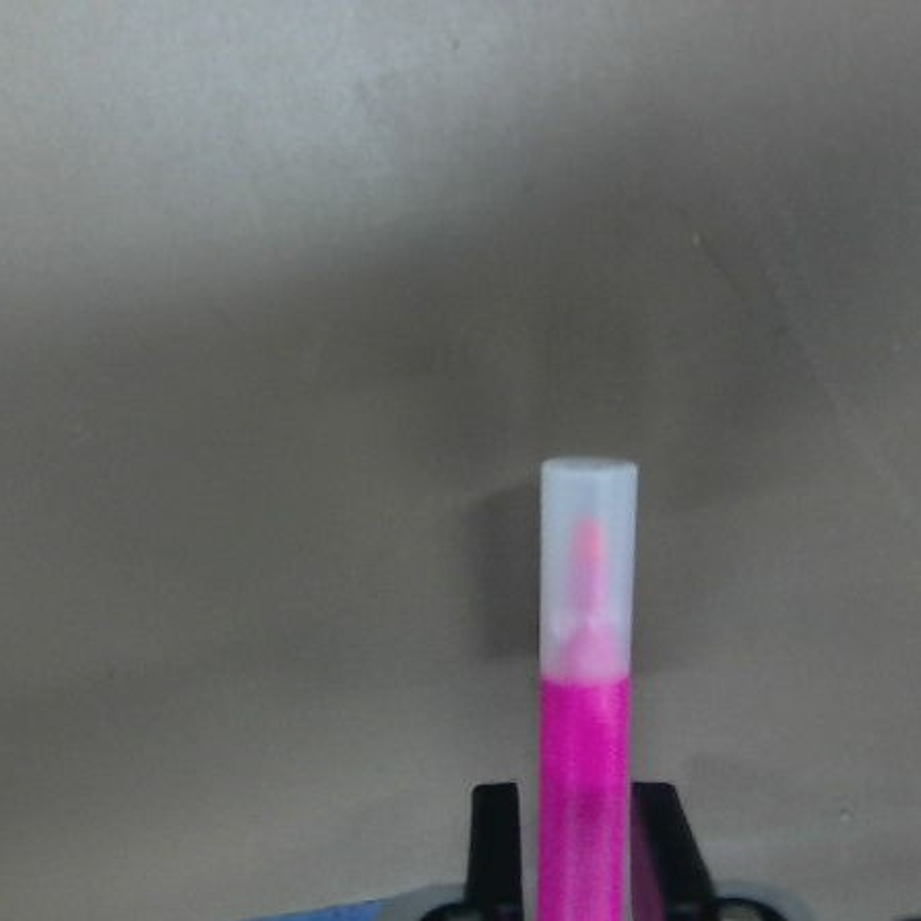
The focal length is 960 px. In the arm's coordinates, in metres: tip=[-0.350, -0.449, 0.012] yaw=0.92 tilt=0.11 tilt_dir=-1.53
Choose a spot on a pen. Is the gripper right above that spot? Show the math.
Pen: pixel (587, 703)
Spot straight below the gripper: (573, 828)
Error right in the picture ≈ 0.002 m
Error up in the picture ≈ 0.023 m
Picture right, in the arm's axes = (cos(yaw), sin(yaw)) = (cos(0.92), sin(0.92)) = (0.606, 0.796)
Picture up, in the arm's axes = (-sin(yaw), cos(yaw)) = (-0.796, 0.606)
Move = error right × picture right + error up × picture up = 0.002 × (0.606, 0.796) + 0.023 × (-0.796, 0.606) = (-0.017, 0.016) m
New position = tip + move = (-0.350, -0.449) + (-0.017, 0.016) = (-0.367, -0.433) m
Length of the move = √((-0.017)² + 0.016²) = 0.023 m
Lined up (within 0.02 m)? 0.023 ≥ 0.02, so no
